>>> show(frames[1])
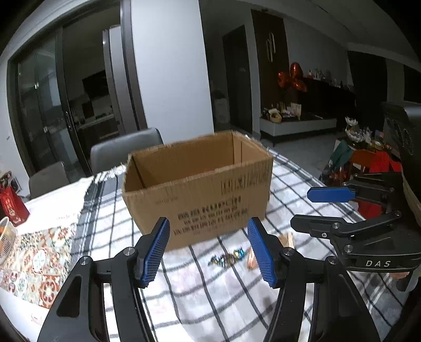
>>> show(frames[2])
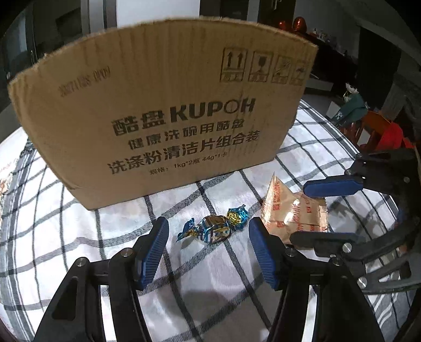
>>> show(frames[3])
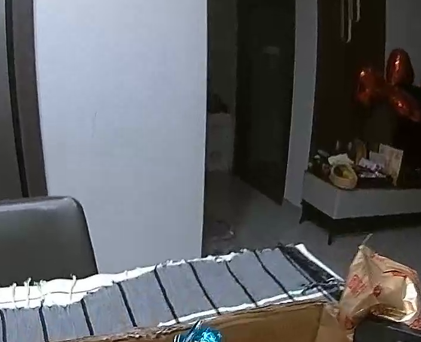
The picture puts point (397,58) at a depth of 2.50 m.
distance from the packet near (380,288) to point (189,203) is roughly 1.35 m
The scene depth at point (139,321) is 0.45 m.
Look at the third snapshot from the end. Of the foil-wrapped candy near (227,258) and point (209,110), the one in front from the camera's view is the foil-wrapped candy near (227,258).
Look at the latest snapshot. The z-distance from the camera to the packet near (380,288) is 0.13 m.
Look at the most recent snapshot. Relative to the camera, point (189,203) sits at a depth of 1.47 m.
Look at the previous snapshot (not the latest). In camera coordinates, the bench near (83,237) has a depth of 0.12 m.
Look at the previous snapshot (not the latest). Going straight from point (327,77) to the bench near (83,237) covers 3.79 m.
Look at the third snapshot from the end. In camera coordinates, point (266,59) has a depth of 1.89 m.
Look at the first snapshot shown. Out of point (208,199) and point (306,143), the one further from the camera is point (306,143).
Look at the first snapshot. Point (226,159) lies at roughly 0.38 m from the camera.
